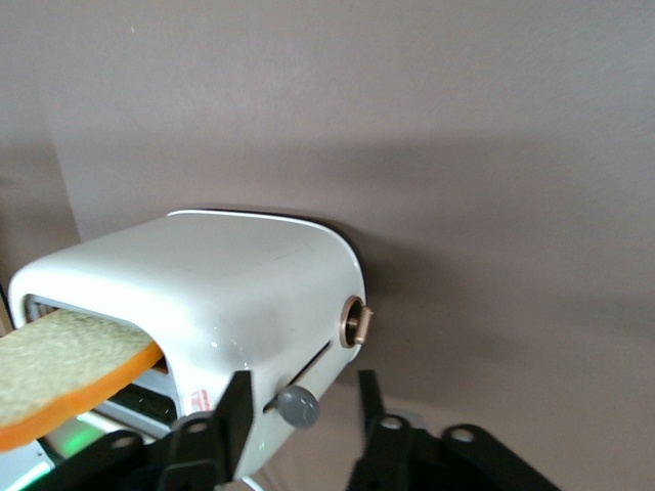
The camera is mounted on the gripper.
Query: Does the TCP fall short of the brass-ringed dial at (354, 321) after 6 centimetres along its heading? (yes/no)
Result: yes
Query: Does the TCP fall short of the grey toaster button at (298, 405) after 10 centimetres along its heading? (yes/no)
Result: no
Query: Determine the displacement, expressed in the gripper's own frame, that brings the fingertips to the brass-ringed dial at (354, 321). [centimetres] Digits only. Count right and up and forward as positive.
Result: [+2.6, -2.1, +13.8]
